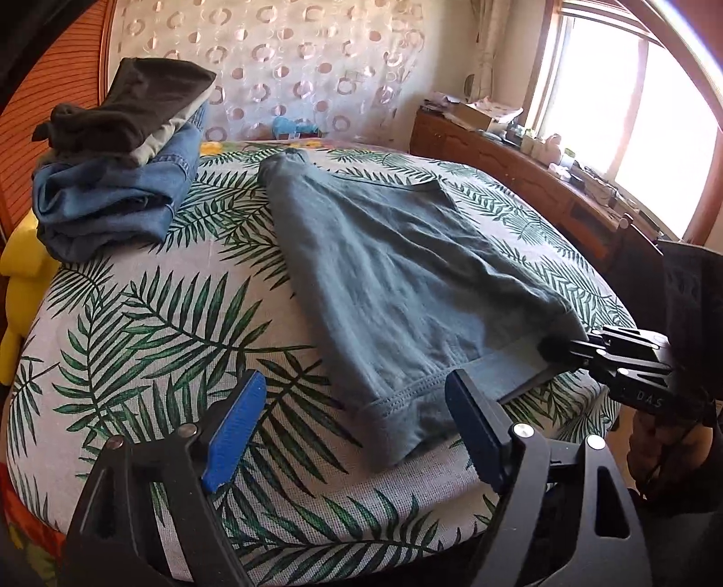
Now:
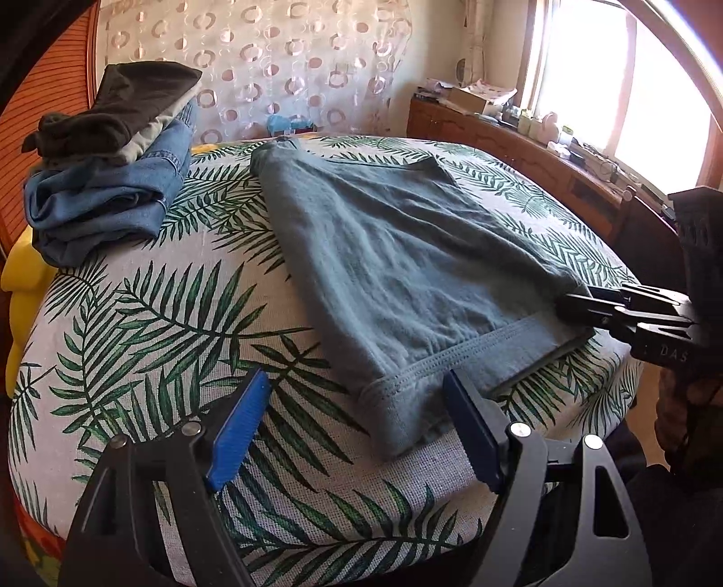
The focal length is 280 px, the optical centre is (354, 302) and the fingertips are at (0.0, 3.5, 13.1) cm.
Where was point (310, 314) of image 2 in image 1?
[313, 333]
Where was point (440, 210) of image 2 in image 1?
[439, 236]
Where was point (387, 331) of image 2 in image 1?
[385, 354]
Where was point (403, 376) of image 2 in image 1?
[396, 399]
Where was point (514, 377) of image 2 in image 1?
[500, 400]
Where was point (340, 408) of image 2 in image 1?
[337, 423]
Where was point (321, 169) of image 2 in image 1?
[327, 186]
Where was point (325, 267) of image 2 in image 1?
[329, 288]
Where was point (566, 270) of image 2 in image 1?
[556, 296]
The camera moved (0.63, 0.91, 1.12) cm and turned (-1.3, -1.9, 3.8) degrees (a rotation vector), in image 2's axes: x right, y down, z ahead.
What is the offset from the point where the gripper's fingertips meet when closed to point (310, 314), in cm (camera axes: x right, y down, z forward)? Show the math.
Same point in image 1: (313, 333)
Lens distortion: small
Without the rotation = (313, 333) rotated by (1.3, 1.9, -3.8) degrees = (324, 329)
Disparity in y = 329 − 314 = 15 px
Pixels from centre = 329 − 302 = 27 px
Depth = (focal length × move down − pixels from centre × move ahead) / disparity = (280 × 0.91 − 27 × 1.12) / 15 = (254.8 − 30.24) / 15 = 224.56 / 15 = 15.0 cm
Right of the camera = (x − centre x) × depth / focal length = (310 − 354) × 15.0 / 280 = -2.4 cm
Down from the camera = (y − centre y) × depth / focal length = (314 − 302) × 15.0 / 280 = 0.6 cm
Offset = (right, down, depth) − fingertips = (-2.4, 0.6, 15.0) − (0.0, 3.5, 13.1) = (-2.4, -2.9, 1.9) cm
Between the fingers? no
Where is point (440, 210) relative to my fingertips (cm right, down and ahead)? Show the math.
Same point in image 1: (439, 236)
Lens distortion: too large to triangulate
Depth by eye ≈ 21.8 cm
Right of the camera ≈ 7.2 cm
Down from the camera ≈ -7.7 cm
Offset = (right, down, depth) − fingertips = (7.2, -7.7, 21.8) − (0.0, 3.5, 13.1) = (7.2, -11.2, 8.7) cm
Between the fingers? no
